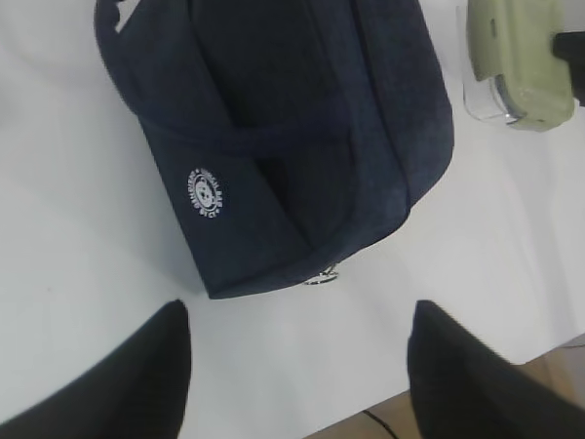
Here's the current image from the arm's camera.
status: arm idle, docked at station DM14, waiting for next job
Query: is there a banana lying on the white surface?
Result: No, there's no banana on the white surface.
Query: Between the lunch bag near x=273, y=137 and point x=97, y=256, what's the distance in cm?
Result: 13.9 cm
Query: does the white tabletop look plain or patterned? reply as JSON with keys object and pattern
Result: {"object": "tabletop", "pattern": "plain"}
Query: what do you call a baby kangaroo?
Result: a joey
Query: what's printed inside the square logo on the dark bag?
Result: The logo is actually round, with small white lettering around a central emblem.
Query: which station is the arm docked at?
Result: The arm is docked at station DM14.
